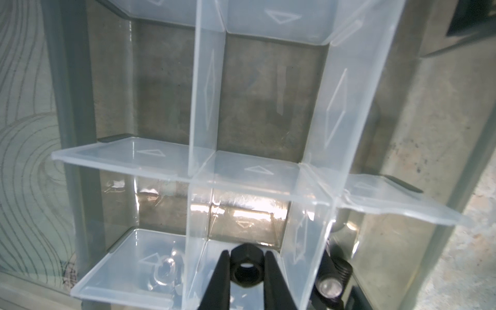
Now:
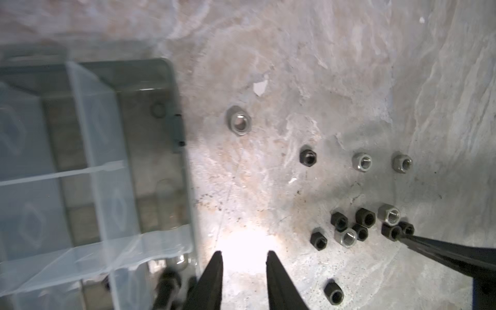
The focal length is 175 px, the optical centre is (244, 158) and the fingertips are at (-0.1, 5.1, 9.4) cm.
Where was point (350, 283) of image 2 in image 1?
out of view
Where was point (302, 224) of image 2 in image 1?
out of view
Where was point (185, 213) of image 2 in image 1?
[374, 158]
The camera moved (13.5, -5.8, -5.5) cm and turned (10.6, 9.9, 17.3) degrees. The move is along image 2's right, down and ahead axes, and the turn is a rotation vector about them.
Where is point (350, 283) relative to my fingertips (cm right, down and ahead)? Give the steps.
Same point in image 1: out of view, so can't triangulate
Depth ≈ 24.2 cm
Right of the camera ≈ 14.7 cm
Down from the camera ≈ 16.2 cm
From the fingertips = (right, down, depth) - fingertips = (14.7, 16.2, 24.2) - (-0.1, 5.1, 9.4) = (14.8, 11.1, 14.8) cm
Would the fingertips close on that exact spot? no
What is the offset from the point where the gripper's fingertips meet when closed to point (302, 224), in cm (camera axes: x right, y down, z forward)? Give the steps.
Same point in image 1: out of view, so can't triangulate
Depth ≈ 22.4 cm
Right of the camera ≈ 7.5 cm
Down from the camera ≈ 7.9 cm
From the fingertips = (right, down, depth) - fingertips = (7.5, 7.9, 22.4) - (-0.1, 5.1, 9.4) = (7.6, 2.8, 13.0) cm
Would the fingertips close on that exact spot? no
